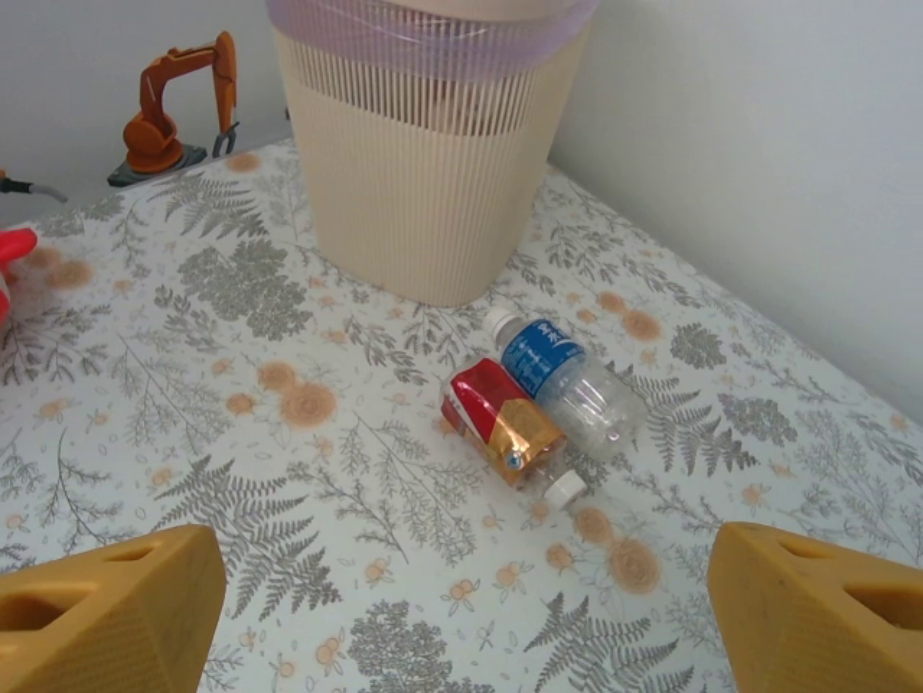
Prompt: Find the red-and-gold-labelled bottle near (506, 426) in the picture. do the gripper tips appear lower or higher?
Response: Lower

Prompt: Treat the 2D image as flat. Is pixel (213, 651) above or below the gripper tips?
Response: Below

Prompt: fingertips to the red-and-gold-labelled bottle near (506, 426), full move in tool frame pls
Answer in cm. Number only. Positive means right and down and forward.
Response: [3.2, 17.2, 28.8]

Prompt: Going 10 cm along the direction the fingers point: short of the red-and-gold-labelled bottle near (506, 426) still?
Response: Yes

